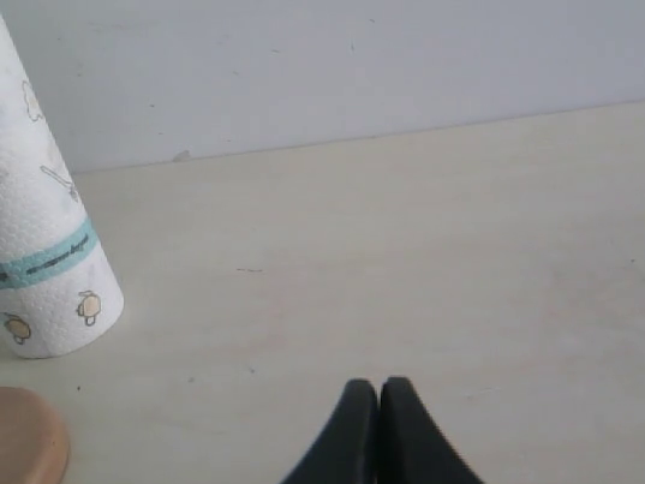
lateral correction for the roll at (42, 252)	left
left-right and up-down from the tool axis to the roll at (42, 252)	left 21cm, down 6cm
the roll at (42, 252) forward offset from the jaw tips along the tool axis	26cm
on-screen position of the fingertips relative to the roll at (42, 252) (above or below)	below
